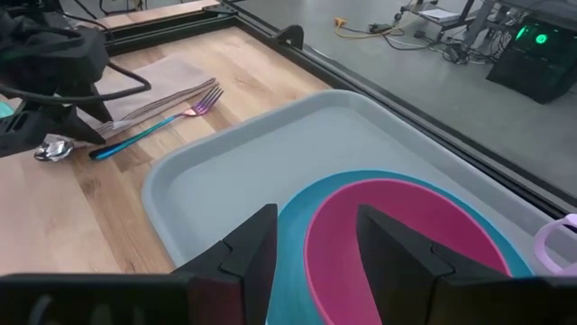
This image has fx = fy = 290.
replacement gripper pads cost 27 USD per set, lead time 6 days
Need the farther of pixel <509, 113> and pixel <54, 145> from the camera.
pixel <509, 113>

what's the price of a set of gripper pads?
27 USD

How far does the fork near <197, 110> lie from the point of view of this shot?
about 1.5 ft

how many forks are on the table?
There is one fork.

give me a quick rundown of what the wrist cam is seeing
A wooden tabletop holds a grey tray with a pink dish and a blue one under it, plus cutlery and a folded cloth off to the left. Black gripper fingers are in the foreground and another dark gripper is at the left. Behind the table there's a grey floor with cables and a black box with a green light.

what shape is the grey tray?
rectangular with rounded corners

